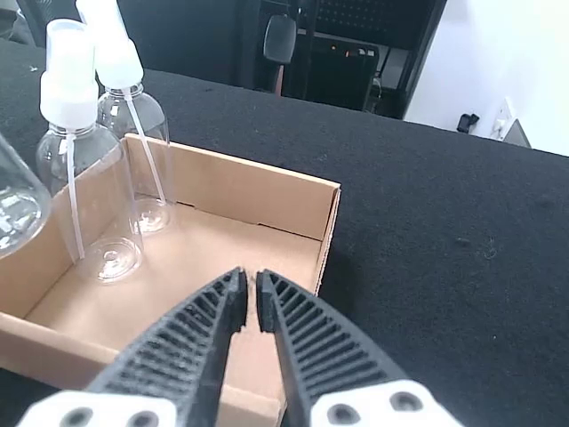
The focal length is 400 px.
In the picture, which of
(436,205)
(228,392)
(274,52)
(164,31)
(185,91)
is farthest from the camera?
(274,52)

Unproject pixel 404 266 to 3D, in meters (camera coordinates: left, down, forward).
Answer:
(-0.087, 0.040, 0.279)

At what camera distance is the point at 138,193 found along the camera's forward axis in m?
0.273

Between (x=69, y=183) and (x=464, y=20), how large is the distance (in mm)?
1633

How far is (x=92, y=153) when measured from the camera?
193 millimetres

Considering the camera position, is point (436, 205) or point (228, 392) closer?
point (228, 392)

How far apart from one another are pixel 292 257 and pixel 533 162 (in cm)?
27.9

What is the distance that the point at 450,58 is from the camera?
61.23 inches

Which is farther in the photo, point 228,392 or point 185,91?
point 185,91

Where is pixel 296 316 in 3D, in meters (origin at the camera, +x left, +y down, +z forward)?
(-0.005, 0.029, 0.110)

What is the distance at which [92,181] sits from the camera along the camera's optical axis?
0.203 meters

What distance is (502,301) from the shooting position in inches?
10.44

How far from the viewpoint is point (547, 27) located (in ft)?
3.611

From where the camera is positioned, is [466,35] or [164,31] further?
[466,35]

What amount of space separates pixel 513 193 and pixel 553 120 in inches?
32.50

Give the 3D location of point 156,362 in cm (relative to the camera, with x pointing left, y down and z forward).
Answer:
(2.7, 3.4, 9.1)

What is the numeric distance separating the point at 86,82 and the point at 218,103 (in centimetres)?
25.9

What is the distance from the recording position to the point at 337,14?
1.569 metres

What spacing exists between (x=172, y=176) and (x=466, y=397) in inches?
8.63

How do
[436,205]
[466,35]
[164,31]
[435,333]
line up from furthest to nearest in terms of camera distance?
[466,35] → [164,31] → [436,205] → [435,333]

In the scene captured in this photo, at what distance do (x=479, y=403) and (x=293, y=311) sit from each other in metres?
0.162

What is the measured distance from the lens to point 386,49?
1.745 meters

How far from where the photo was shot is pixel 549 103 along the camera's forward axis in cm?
103.3
